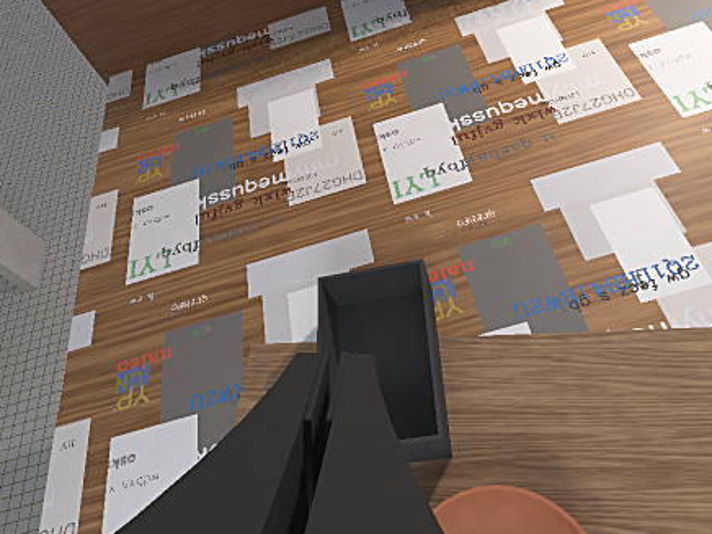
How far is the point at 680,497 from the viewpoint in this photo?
0.34 meters

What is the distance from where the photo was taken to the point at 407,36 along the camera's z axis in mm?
694

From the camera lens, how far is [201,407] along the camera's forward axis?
477 millimetres

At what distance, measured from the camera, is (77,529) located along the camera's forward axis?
0.45 metres

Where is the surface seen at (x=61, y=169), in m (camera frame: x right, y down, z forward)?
(-1.221, -0.403, 2.419)

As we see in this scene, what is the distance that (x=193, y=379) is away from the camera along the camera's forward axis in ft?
1.62

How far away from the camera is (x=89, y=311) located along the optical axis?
0.58 metres

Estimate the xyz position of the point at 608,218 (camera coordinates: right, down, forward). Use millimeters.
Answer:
(222, -43, 470)

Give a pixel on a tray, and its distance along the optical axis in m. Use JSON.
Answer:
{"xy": [396, 343], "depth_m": 0.455}

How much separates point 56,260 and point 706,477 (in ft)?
7.24

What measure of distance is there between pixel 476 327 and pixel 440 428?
11.3 centimetres

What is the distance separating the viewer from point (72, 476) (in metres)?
0.47

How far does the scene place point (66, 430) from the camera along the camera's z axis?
19.77 inches
